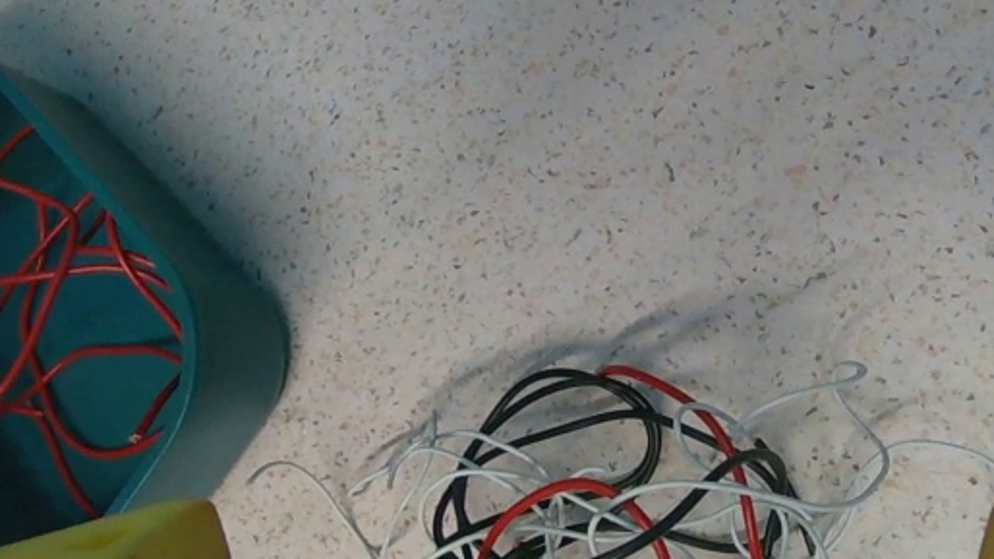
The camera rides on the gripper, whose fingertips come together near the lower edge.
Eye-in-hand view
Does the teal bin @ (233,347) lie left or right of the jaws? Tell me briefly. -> Left.
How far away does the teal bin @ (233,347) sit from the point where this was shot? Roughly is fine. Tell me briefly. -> That's 27 cm.
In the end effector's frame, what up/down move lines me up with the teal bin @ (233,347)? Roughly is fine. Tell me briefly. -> Move the gripper 8 cm down.
